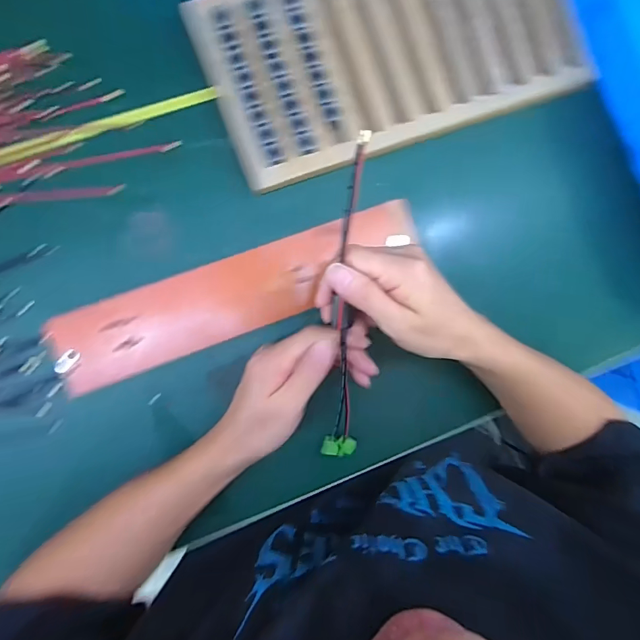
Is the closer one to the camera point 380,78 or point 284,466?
point 380,78

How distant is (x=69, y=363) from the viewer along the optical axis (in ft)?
1.308

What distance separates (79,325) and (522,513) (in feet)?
1.312

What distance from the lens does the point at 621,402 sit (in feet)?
3.405

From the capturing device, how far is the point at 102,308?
39.4 centimetres

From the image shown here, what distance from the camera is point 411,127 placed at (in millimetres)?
395

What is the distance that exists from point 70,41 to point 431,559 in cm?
88.8

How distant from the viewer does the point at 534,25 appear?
399mm

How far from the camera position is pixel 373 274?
30.5 centimetres

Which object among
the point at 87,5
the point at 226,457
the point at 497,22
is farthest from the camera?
the point at 87,5

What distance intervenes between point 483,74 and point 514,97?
0.128 ft

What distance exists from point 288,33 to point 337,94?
68 mm

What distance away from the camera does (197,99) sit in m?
0.396

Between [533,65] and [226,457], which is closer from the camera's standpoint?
[226,457]

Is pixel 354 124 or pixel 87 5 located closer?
pixel 354 124

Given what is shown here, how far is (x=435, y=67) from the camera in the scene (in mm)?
392

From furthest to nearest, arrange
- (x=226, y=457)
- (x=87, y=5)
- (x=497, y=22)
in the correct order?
(x=87, y=5) → (x=497, y=22) → (x=226, y=457)

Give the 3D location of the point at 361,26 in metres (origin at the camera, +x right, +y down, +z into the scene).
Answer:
(0.040, -0.274, 0.383)

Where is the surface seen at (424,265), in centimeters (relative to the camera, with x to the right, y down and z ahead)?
(7.6, -3.9, 29.9)

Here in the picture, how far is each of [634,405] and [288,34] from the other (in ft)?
3.694

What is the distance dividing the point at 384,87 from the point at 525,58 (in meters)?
0.150

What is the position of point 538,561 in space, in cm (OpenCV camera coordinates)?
(13.8, 15.1, 26.5)

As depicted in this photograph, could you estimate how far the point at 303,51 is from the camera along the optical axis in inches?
15.00
